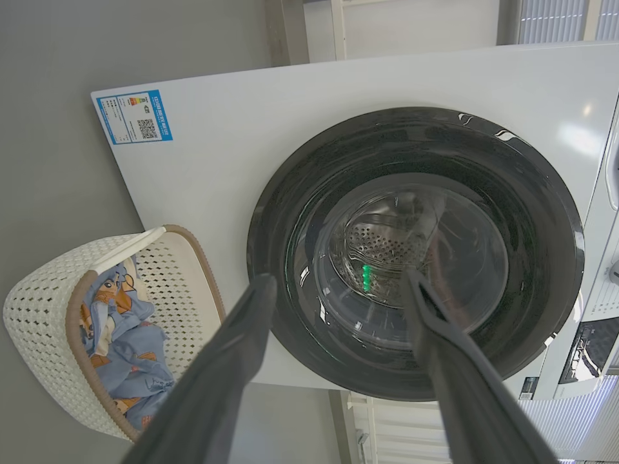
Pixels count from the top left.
From the viewpoint of this shot, is the point at x=421, y=193 under 30 inches away? Write 1 for yes and 0 for no.
=> 1
If I'm looking through this camera, how far away is the point at x=102, y=129? Answer in a sentence.
=> In this image, the depth of the point at x=102, y=129 is roughly 19.8 inches.
Could you estimate how far the point at x=525, y=209 is from the camera? Answer in a sentence.
=> In this image, the depth of the point at x=525, y=209 is roughly 14.0 inches.
At what distance from the camera does the point at x=31, y=375 appear? Answer in a sentence.
=> The point at x=31, y=375 is at a depth of 16.0 inches.
The point at x=592, y=171 or the point at x=104, y=373: which one is farther away from the camera? Answer in a sentence.
=> Between the point at x=592, y=171 and the point at x=104, y=373, the more distant from the lens is the point at x=104, y=373.
I'd like to know the distance between the point at x=31, y=375 and the point at x=102, y=129. Answer in a sentence.
=> Going straight from the point at x=31, y=375 to the point at x=102, y=129 covers 13.4 inches.
